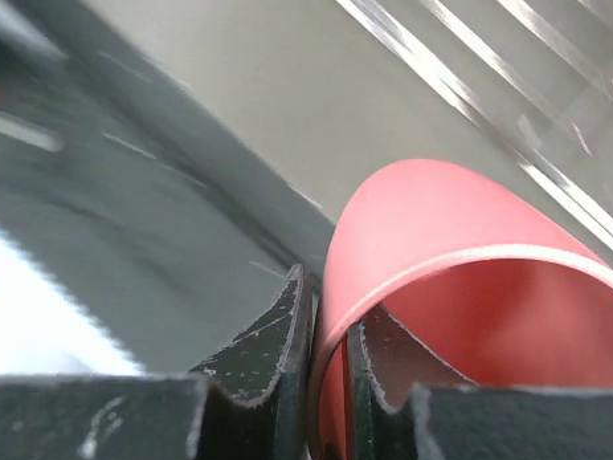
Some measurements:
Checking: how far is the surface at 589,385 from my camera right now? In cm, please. Looks like 13.0 cm.
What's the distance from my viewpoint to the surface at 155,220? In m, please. The surface at 155,220 sits about 0.364 m away.
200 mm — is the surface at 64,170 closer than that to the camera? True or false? False.
